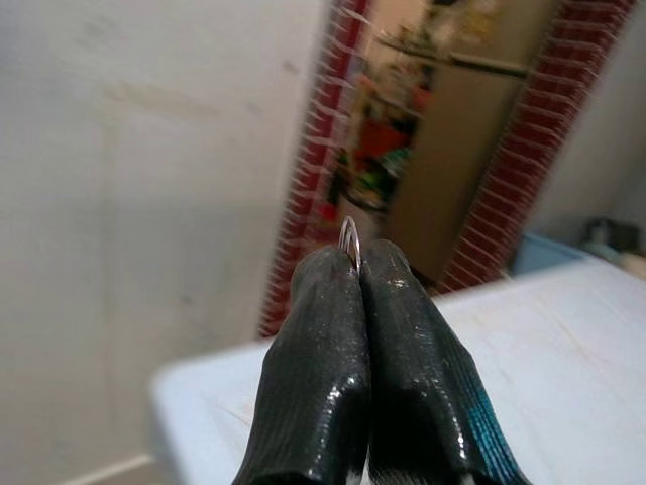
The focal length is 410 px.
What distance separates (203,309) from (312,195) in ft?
1.037

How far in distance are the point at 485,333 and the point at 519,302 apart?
115 millimetres

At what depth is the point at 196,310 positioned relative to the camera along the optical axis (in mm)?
809

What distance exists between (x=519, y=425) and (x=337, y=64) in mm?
576

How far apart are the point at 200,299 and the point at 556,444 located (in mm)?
653

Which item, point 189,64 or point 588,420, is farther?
point 189,64

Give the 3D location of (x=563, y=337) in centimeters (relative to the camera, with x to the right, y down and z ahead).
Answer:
(25.8, 10.7, 43.6)

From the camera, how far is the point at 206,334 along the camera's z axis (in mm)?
847

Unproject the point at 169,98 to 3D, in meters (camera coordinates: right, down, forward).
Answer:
(-0.224, -0.202, 0.594)

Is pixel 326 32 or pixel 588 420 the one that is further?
pixel 326 32

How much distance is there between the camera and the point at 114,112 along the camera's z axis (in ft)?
1.860

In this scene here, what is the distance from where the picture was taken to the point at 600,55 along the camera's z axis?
45.09 inches

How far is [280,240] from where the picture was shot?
807 mm

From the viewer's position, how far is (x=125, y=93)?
563 mm

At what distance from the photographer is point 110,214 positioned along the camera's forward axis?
24.40 inches

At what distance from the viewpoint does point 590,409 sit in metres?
0.337

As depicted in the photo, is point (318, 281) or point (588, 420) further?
point (588, 420)

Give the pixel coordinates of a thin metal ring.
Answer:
(349, 239)
